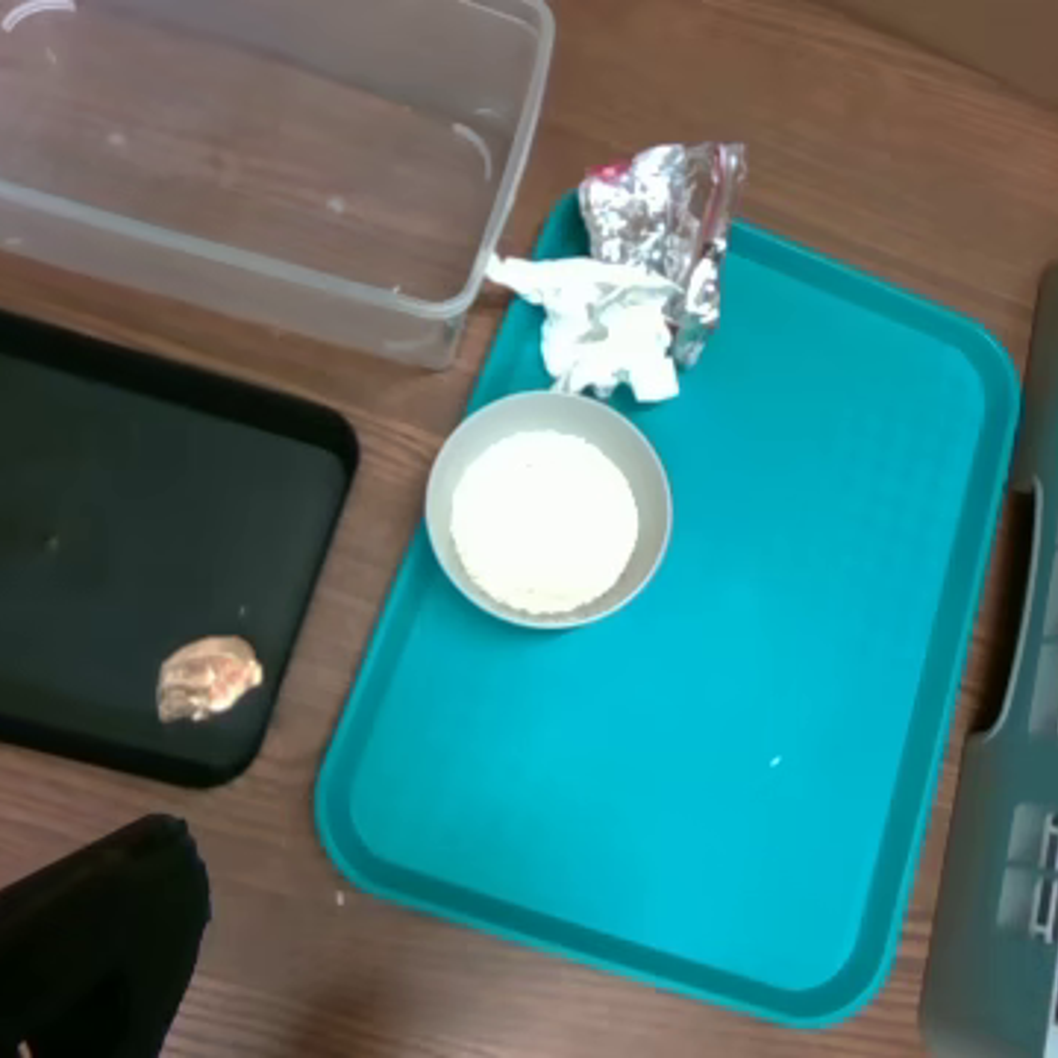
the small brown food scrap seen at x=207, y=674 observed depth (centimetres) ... 45
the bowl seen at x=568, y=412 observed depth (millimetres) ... 496
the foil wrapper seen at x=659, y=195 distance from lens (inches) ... 21
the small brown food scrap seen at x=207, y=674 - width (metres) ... 0.04
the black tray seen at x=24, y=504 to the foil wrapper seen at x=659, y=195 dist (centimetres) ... 36
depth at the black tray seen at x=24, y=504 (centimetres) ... 46
